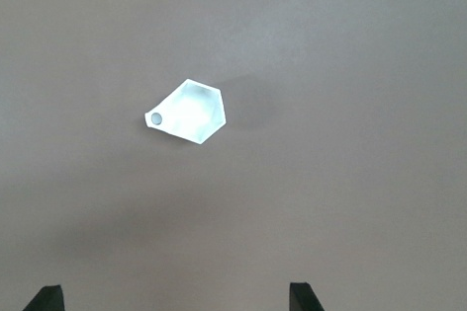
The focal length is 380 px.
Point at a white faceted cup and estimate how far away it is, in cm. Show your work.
Location: (187, 112)
Edges: (163, 101), (224, 122)
Apparent span = sqrt((224 - 163)^2 + (122 - 101)^2) = 65 px
Actual span ≈ 10.2 cm
Distance = focal length * actual span / apparent span = 380 * 10.2 / 65 = 59.6 cm
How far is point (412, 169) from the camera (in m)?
0.628
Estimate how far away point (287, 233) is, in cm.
65.5
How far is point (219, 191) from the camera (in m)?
0.645
